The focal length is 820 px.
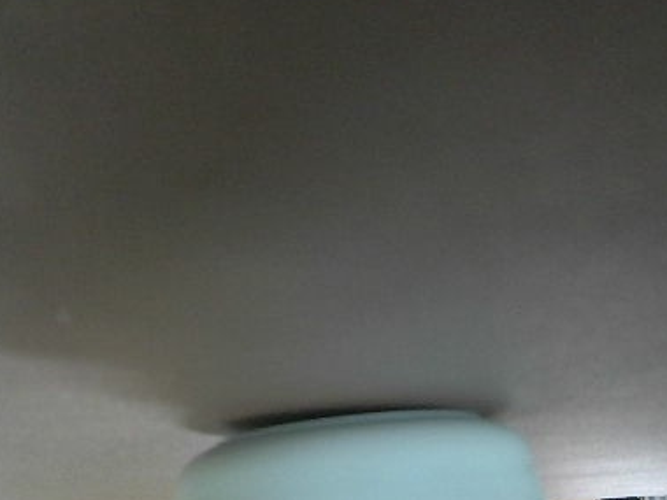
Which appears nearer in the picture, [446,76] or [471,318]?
[446,76]

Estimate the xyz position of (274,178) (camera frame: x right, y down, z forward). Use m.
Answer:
(-0.003, -0.003, 0.039)

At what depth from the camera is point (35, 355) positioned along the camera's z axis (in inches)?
2.82

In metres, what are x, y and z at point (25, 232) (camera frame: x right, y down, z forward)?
(-0.017, -0.001, 0.045)

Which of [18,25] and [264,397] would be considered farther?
[264,397]

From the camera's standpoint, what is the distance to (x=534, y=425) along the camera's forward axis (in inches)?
5.31

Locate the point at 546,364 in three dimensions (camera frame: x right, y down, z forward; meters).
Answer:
(0.022, 0.012, 0.084)

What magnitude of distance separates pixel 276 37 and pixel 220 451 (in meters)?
0.080

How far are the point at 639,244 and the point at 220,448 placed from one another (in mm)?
67

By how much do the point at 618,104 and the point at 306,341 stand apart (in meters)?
0.041

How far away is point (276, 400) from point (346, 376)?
1.6 cm

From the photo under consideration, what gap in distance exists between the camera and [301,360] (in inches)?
3.01

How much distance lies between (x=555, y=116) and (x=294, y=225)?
0.63 inches

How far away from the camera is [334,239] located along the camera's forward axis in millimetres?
47

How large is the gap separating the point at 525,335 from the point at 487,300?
0.013 meters

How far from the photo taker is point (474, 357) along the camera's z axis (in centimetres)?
7.8

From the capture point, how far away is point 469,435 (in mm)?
99

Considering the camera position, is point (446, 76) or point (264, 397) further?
point (264, 397)

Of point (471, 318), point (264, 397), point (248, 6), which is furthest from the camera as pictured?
point (264, 397)

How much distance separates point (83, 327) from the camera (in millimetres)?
63

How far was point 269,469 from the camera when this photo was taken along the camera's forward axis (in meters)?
0.093

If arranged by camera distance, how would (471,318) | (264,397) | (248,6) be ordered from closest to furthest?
(248,6)
(471,318)
(264,397)

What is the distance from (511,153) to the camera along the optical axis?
0.037 metres
